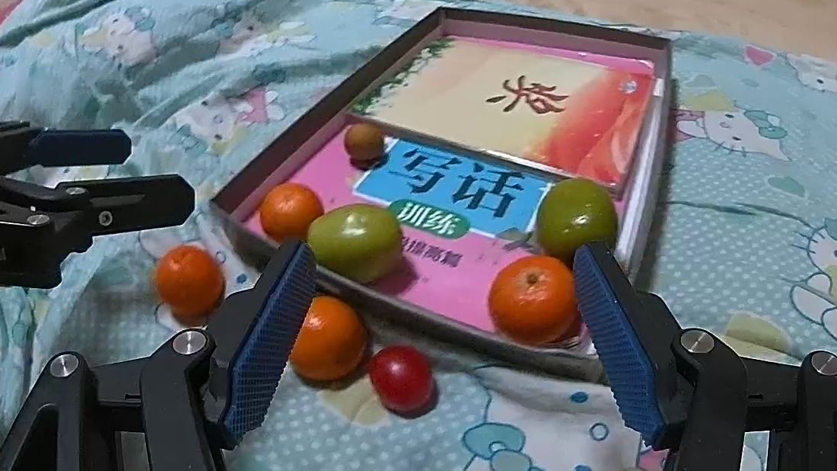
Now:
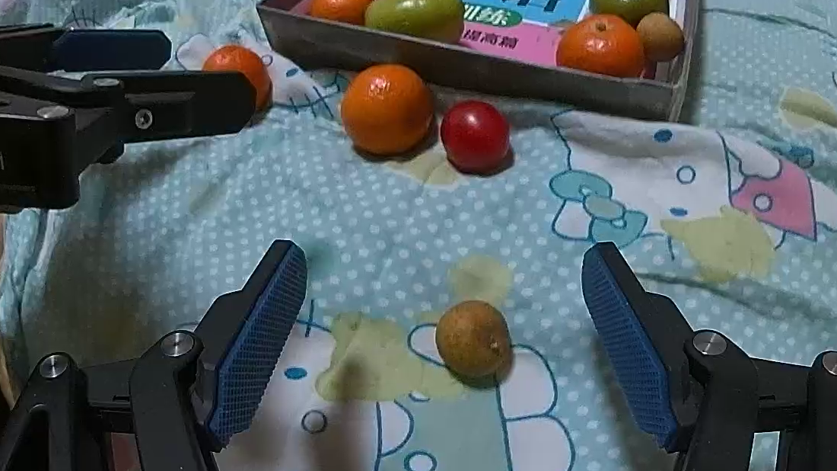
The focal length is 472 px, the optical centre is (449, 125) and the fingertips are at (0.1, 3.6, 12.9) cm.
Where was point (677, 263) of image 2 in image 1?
out of view
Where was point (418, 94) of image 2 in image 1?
[351, 333]
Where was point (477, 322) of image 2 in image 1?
out of view
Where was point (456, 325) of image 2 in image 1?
out of view
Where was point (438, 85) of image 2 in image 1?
[373, 317]
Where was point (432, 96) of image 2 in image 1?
[366, 329]
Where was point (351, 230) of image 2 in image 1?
[285, 458]
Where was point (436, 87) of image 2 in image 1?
[371, 318]
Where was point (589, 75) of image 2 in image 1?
[509, 342]
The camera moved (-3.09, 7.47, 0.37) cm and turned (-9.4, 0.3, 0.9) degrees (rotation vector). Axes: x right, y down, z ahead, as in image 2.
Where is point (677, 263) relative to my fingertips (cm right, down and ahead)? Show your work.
Same point in image 1: out of view, so can't triangulate
Depth ≈ 13.6 cm
Right of the camera ≈ 7.4 cm
Down from the camera ≈ 4.5 cm
Offset = (right, down, depth) - fingertips = (7.4, 4.5, 13.6) - (0.1, 3.6, 12.9) = (7.3, 0.9, 0.7) cm
Would the fingertips close on that exact spot? no
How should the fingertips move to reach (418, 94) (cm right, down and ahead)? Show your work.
Same point in image 1: (351, 333)
Lens distortion: too large to triangulate
Depth ≈ 19.9 cm
Right of the camera = (x - centre x) · depth / focal length = (418 - 449) · 19.9 / 472 = -1.3 cm
Down from the camera = (y - centre y) · depth / focal length = (94 - 125) · 19.9 / 472 = -1.3 cm
Offset = (right, down, depth) - fingertips = (-1.3, -1.3, 19.9) - (0.1, 3.6, 12.9) = (-1.4, -4.9, 7.0) cm
Would the fingertips close on that exact spot? no
